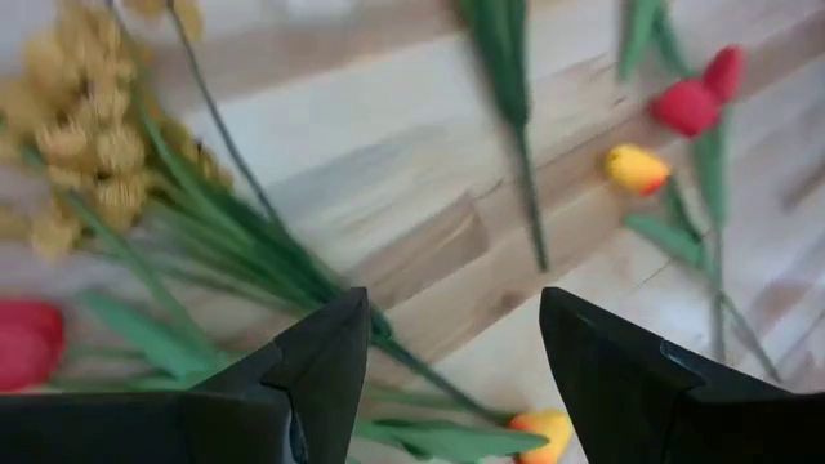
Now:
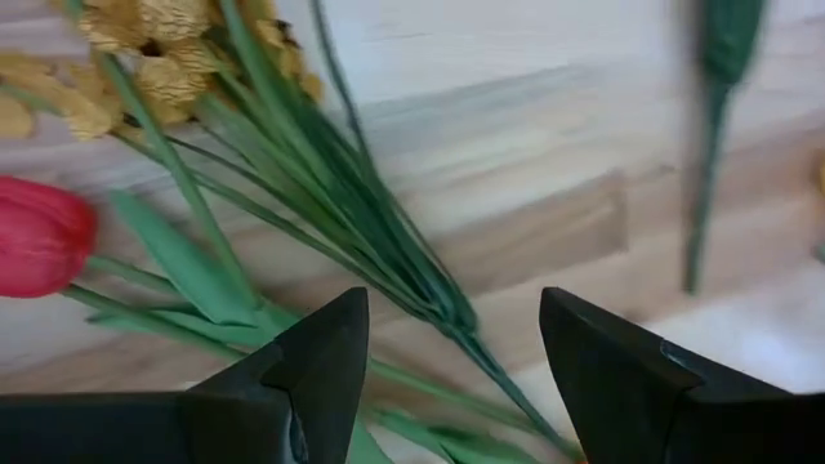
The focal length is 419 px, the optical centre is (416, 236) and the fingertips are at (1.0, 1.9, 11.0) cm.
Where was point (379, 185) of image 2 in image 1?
[293, 242]
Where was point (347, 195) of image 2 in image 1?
[270, 254]
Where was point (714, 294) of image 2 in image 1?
[563, 269]
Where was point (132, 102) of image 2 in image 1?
[89, 219]
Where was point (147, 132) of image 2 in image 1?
[102, 238]
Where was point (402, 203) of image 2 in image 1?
[316, 251]
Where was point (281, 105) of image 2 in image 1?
[206, 198]
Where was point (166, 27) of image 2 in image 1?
[118, 162]
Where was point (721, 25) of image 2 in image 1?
[502, 84]
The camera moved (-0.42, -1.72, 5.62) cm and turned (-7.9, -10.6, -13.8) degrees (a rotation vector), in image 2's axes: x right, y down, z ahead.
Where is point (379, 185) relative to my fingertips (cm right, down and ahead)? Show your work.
Match in image 1: (293, 242)
Lens distortion: small
With the camera's turn undone = (293, 242) rotated by (7.9, 10.6, 13.8) degrees = (381, 165)
Disparity in y = 165 - 185 = -20 px
Pixels from centre = 165 - 236 = -71 px
Depth = (focal length × move down - pixels from centre × move ahead) / disparity = (419 × (-1.72) - (-71) × 5.62) / (-20) = (-720.68 - (-399.02)) / (-20) = -321.66 / (-20) = 16.1 cm
Right of the camera = (x - centre x) × depth / focal length = (379 - 416) × 16.1 / 419 = -1.4 cm
Down from the camera = (y - centre y) × depth / focal length = (185 - 236) × 16.1 / 419 = -2.0 cm
From the fingertips = (right, down, depth) - fingertips = (-1.4, -2.0, 16.1) - (1.0, 1.9, 11.0) = (-2.4, -3.9, 5.1) cm
If I closed now, would that point be between the fingertips? no
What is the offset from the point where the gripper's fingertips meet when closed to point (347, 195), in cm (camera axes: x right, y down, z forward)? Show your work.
Match in image 1: (270, 254)
Lens distortion: small
With the camera's turn undone = (270, 254) rotated by (7.9, 10.6, 13.8) degrees = (358, 172)
Disparity in y = 172 - 195 = -23 px
Pixels from centre = 172 - 236 = -64 px
Depth = (focal length × move down - pixels from centre × move ahead) / disparity = (419 × (-1.72) - (-64) × 5.62) / (-23) = (-720.68 - (-359.68)) / (-23) = -361 / (-23) = 15.7 cm
Right of the camera = (x - centre x) × depth / focal length = (347 - 416) × 15.7 / 419 = -2.6 cm
Down from the camera = (y - centre y) × depth / focal length = (195 - 236) × 15.7 / 419 = -1.5 cm
From the fingertips = (right, down, depth) - fingertips = (-2.6, -1.5, 15.7) - (1.0, 1.9, 11.0) = (-3.6, -3.4, 4.7) cm
If I closed now, would that point be between the fingertips? no
